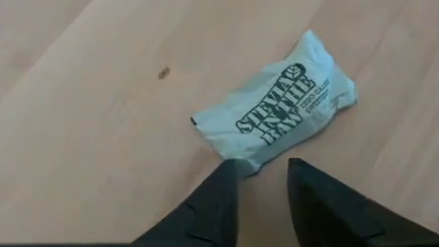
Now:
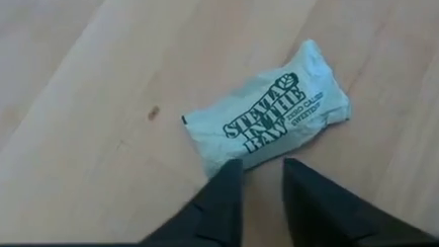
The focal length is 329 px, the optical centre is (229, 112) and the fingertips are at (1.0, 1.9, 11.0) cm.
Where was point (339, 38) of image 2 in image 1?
[351, 26]
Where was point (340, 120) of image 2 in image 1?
[349, 104]
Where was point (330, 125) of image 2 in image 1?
[340, 109]
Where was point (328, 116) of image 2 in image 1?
[338, 101]
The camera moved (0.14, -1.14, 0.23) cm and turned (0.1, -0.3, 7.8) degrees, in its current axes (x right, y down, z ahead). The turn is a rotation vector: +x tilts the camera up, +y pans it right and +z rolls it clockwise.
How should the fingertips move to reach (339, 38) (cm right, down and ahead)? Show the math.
Match in image 1: (351, 26)
Lens distortion: small
With the camera's turn undone = (351, 26) rotated by (-0.1, 0.3, -7.8) degrees = (340, 11)
Disparity in y = 11 - 38 = -27 px
Pixels from centre = 11 - 112 = -101 px
Depth = (focal length * move down - pixels from centre * move ahead) / disparity = (329 * (-1.14) - (-101) * 0.23) / (-27) = (-375.06 - (-23.23)) / (-27) = -351.83 / (-27) = 13.0 cm
Right of the camera = (x - centre x) * depth / focal length = (339 - 229) * 13.0 / 329 = 4.3 cm
Down from the camera = (y - centre y) * depth / focal length = (38 - 112) * 13.0 / 329 = -2.9 cm
From the fingertips = (right, down, depth) - fingertips = (4.3, -2.9, 13.0) - (1.0, 1.9, 11.0) = (3.3, -4.8, 2.0) cm
Between the fingers? no
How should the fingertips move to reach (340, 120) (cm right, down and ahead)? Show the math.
Match in image 1: (349, 104)
Lens distortion: small
With the camera's turn undone = (349, 104) rotated by (-0.1, 0.3, -7.8) degrees = (349, 88)
Disparity in y = 88 - 120 = -32 px
Pixels from centre = 88 - 112 = -24 px
Depth = (focal length * move down - pixels from centre * move ahead) / disparity = (329 * (-1.14) - (-24) * 0.23) / (-32) = (-375.06 - (-5.52)) / (-32) = -369.54 / (-32) = 11.5 cm
Right of the camera = (x - centre x) * depth / focal length = (340 - 229) * 11.5 / 329 = 3.9 cm
Down from the camera = (y - centre y) * depth / focal length = (120 - 112) * 11.5 / 329 = 0.3 cm
From the fingertips = (right, down, depth) - fingertips = (3.9, 0.3, 11.5) - (1.0, 1.9, 11.0) = (2.9, -1.6, 0.5) cm
Between the fingers? maybe
